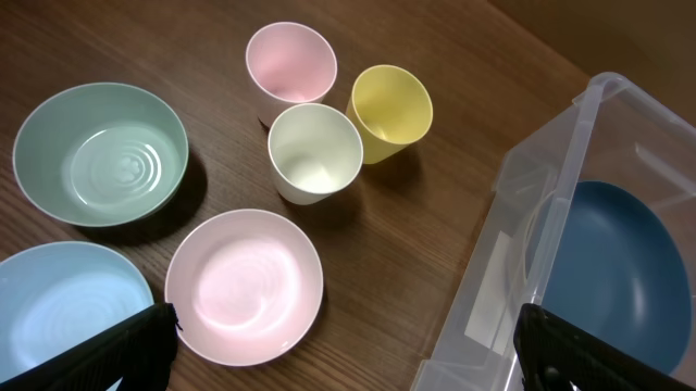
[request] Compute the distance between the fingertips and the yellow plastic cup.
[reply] roughly 12 inches
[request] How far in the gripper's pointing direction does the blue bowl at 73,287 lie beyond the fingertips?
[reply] roughly 6 inches
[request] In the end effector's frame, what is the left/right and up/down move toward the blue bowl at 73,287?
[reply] left by 9 inches, down by 5 inches
